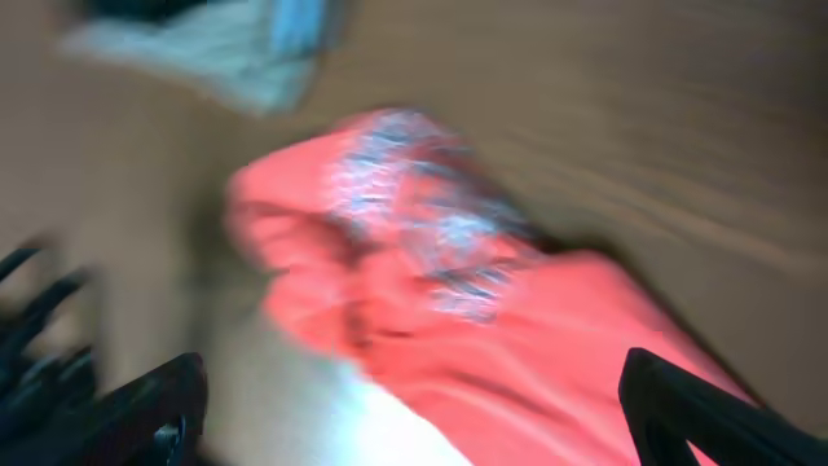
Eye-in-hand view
the T-shirt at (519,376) from gripper fingertips (cm):
29.8
